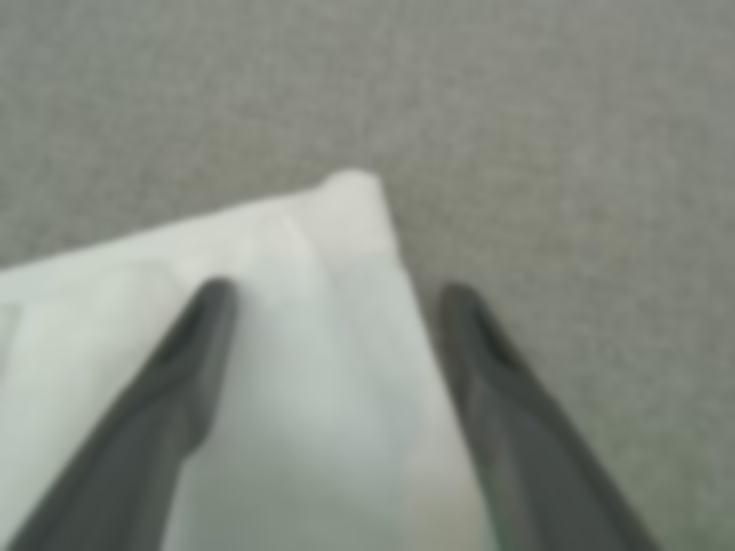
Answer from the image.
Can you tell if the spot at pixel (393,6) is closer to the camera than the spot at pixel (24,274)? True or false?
false
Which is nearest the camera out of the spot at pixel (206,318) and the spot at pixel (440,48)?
The spot at pixel (206,318).
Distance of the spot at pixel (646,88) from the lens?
Roughly 5.3 inches.
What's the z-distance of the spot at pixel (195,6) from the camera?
5.6 inches or so.
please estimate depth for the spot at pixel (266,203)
Roughly 4.7 inches from the viewpoint.
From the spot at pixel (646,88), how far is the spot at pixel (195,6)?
About 4.8 inches apart.
